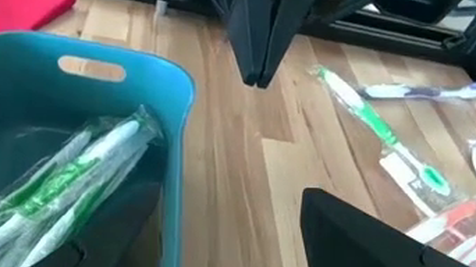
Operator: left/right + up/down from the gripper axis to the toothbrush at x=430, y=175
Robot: Shift 8.2 inches right and 4.8 inches down.
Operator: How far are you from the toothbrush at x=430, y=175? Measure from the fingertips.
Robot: About 14.6 inches from the toothbrush at x=430, y=175.
